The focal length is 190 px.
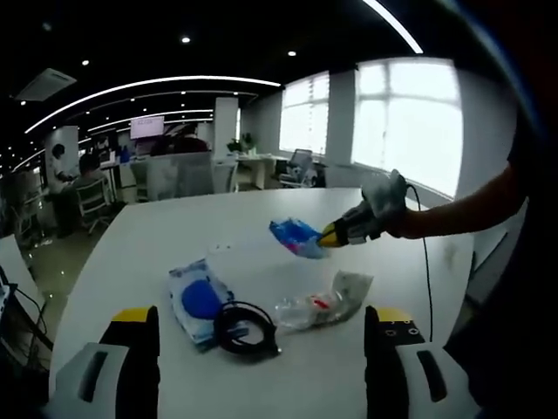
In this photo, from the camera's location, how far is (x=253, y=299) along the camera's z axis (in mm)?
365

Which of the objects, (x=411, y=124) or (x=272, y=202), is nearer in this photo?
(x=272, y=202)

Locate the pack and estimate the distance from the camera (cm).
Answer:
(292, 236), 39.8 cm

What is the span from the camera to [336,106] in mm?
2487

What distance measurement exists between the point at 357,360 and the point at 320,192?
89.3cm

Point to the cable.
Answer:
(244, 327)

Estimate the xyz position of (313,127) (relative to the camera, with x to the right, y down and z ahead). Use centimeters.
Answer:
(79.8, -179.2, 322.5)

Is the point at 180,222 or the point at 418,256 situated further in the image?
the point at 180,222

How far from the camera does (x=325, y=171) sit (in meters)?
2.602

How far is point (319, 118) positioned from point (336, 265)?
3.332 meters

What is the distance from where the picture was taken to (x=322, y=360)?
0.778 ft

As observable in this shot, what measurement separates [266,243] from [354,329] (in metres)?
0.350

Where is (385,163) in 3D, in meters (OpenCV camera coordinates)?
(1.488, -0.740, 2.017)

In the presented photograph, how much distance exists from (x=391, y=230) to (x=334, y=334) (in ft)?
0.712

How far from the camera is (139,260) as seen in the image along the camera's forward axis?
0.447m

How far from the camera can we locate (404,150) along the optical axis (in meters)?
1.713

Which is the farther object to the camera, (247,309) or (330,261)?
(330,261)

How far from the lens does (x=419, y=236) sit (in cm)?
25.4

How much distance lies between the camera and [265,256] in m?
0.502
